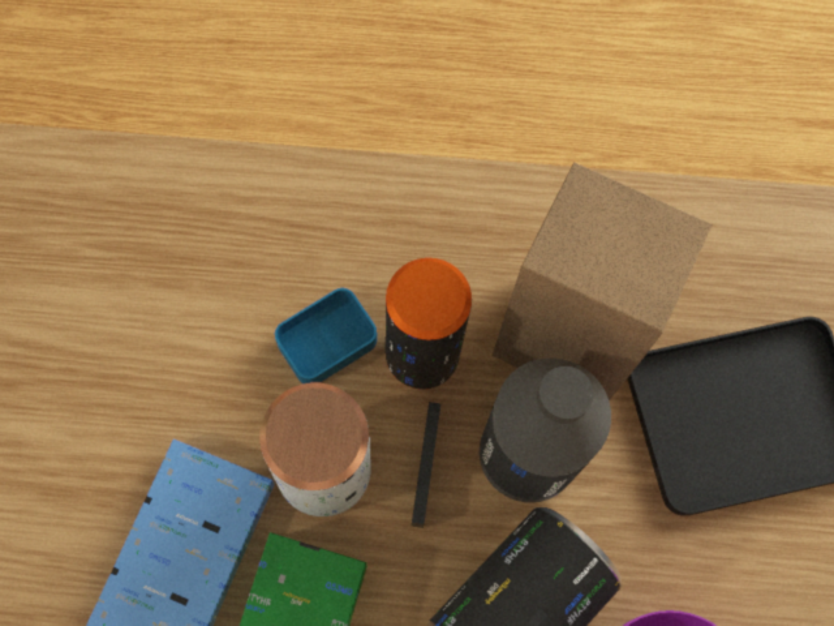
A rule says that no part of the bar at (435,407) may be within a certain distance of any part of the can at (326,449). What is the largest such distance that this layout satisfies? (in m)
0.033
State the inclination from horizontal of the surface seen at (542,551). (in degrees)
25
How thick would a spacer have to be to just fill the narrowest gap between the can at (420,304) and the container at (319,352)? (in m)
0.007
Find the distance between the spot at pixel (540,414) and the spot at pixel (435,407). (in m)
0.152
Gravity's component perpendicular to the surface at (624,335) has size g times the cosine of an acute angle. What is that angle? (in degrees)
90
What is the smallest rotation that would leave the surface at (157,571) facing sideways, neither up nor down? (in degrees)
90
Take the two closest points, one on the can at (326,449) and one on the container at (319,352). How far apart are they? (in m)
0.028
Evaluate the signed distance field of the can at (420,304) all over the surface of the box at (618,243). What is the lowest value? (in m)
0.023
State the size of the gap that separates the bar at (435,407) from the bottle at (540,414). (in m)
0.031
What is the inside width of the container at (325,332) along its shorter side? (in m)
0.044
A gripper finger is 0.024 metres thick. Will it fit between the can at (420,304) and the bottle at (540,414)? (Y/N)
Y
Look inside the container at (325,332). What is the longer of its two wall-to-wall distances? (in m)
0.061
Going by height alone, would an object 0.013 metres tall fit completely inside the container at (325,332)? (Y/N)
Y
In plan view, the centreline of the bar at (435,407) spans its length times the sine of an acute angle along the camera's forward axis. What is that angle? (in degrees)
82
